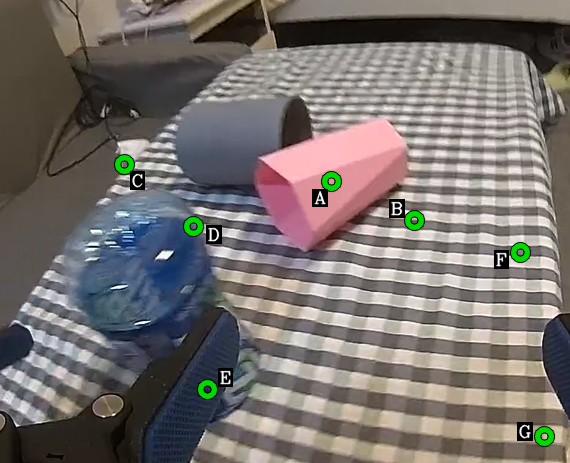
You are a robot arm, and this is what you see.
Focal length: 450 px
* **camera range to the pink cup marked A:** 28.2 cm
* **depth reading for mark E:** 10.0 cm
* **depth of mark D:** 19.8 cm
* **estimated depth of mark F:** 25.7 cm
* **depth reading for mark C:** 85.0 cm
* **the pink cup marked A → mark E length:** 20.1 cm
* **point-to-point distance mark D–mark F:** 19.8 cm
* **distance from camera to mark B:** 30.5 cm
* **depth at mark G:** 17.4 cm
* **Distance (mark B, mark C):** 69.4 cm
